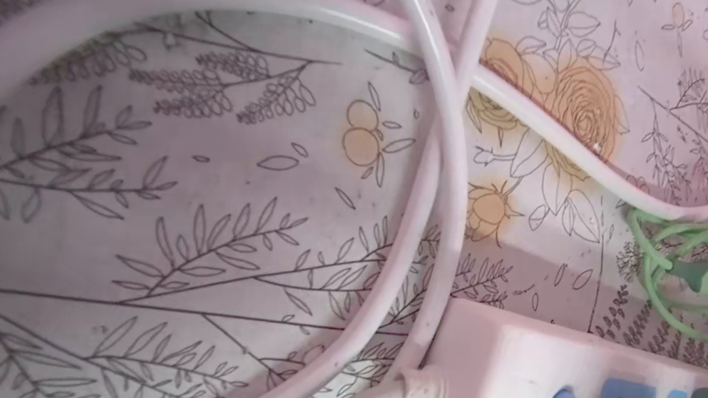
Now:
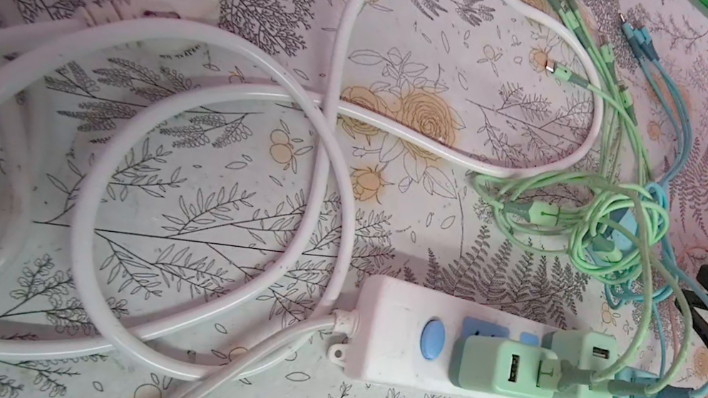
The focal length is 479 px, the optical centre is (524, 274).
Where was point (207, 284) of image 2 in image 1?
[196, 393]
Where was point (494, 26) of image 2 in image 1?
out of view
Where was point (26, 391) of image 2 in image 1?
out of view
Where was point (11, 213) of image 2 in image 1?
out of view
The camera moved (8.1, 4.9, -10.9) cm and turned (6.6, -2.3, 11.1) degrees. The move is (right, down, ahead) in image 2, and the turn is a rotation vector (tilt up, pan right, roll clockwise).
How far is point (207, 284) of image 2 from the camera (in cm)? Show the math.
Same point in image 1: (196, 393)
Lens distortion: small, but non-square pixels can throw off triangulation
Estimated depth ≈ 22.1 cm
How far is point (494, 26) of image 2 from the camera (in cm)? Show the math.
Same point in image 1: out of view, so can't triangulate
Estimated depth ≈ 33.3 cm
